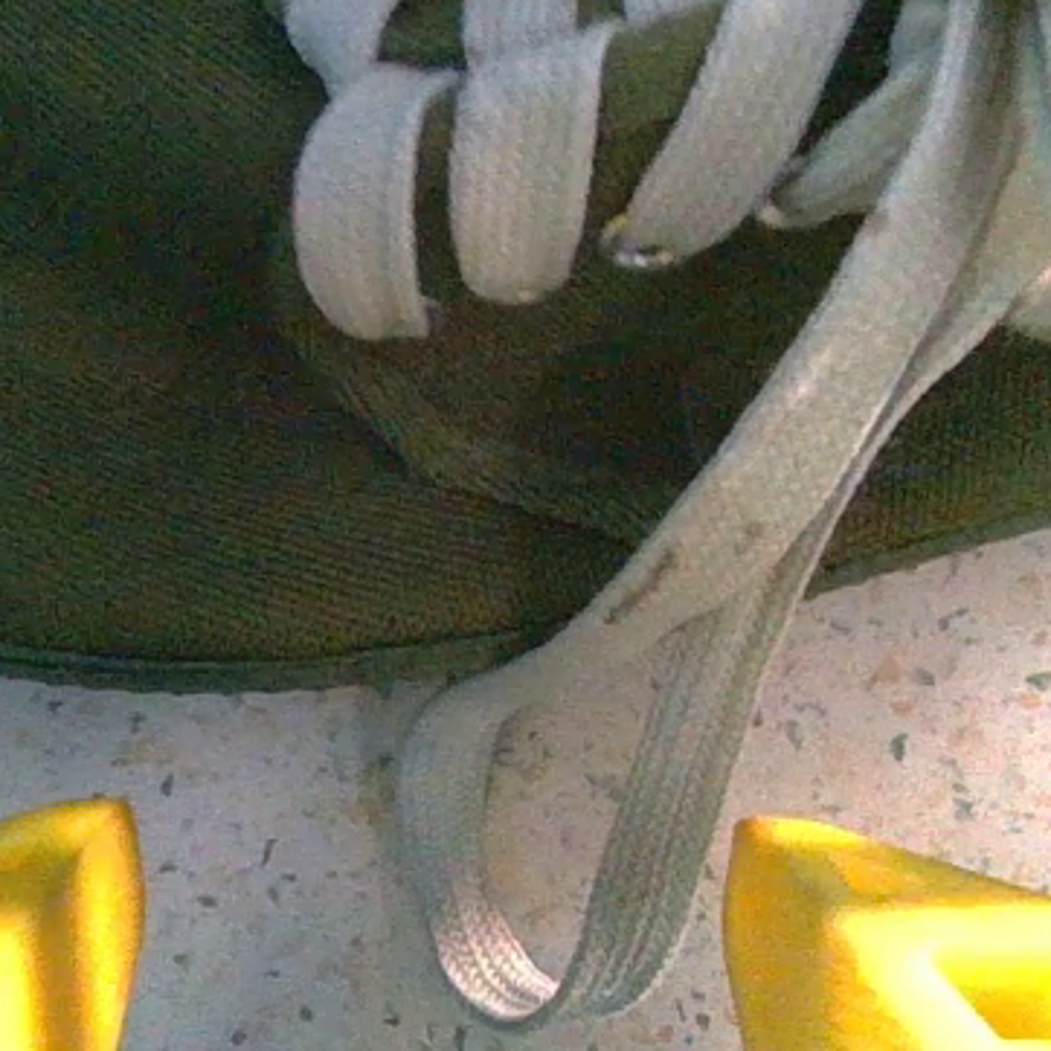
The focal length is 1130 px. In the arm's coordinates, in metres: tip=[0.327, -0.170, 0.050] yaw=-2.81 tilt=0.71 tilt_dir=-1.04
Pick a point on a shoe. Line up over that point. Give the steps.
Shoe: at (59, 291)
Spot straight below the gripper: (494, 832)
Gap right in the picture: about -0.040 m
Gap up in the picture: about 0.056 m
Picture right, in the arm's axes = (cos(yaw), sin(yaw)) = (cos(-2.81), sin(-2.81)) = (-0.946, -0.326)
Picture up, in the arm's axes = (-sin(yaw), cos(yaw)) = (0.326, -0.946)
Move = gap right * picture right + gap up * picture up = -0.040 * (-0.946, -0.326) + 0.056 * (0.326, -0.946) = (0.056, -0.040) m
Goal = tip + move = (0.327, -0.170) + (0.056, -0.040) = (0.383, -0.210) m
Length of the move = sqrt(0.056^2 + (-0.040)^2) = 0.069 m
Lined up before moving (within 0.02 m)? 0.069 >= 0.02, so no
